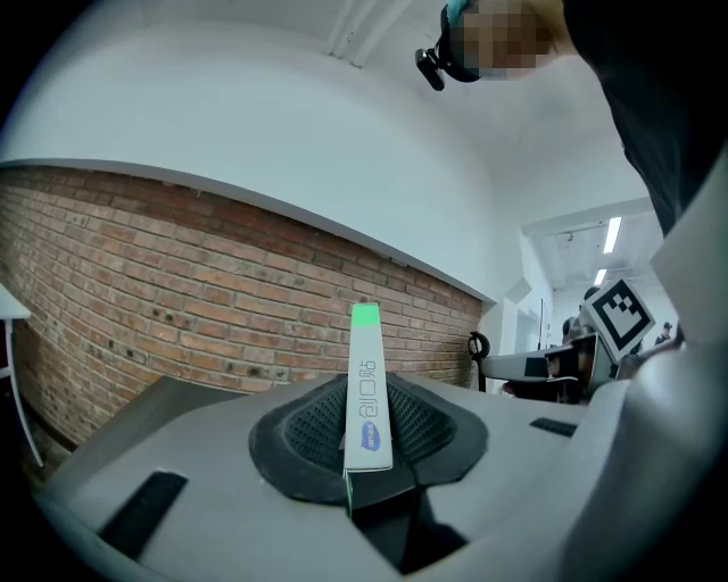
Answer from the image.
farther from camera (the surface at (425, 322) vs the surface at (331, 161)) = surface at (425, 322)
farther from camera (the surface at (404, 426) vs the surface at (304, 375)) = surface at (304, 375)
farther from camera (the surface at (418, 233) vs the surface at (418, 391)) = surface at (418, 233)
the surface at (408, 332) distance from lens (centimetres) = 88.1
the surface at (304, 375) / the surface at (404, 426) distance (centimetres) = 64.6
